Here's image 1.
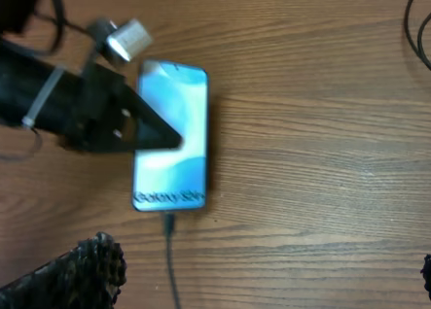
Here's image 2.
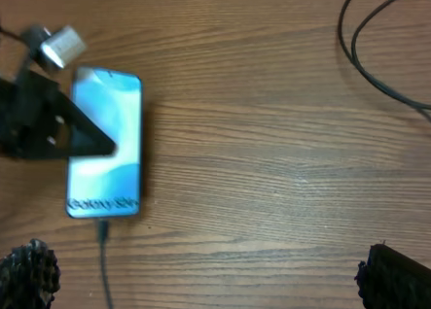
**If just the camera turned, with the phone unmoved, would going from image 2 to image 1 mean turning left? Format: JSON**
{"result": "yes"}

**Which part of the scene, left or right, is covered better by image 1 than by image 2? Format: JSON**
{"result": "left"}

